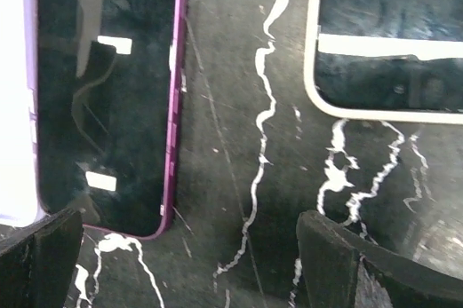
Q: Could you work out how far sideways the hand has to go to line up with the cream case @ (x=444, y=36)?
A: 0.080 m to the right
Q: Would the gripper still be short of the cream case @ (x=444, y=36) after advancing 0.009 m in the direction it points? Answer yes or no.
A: yes
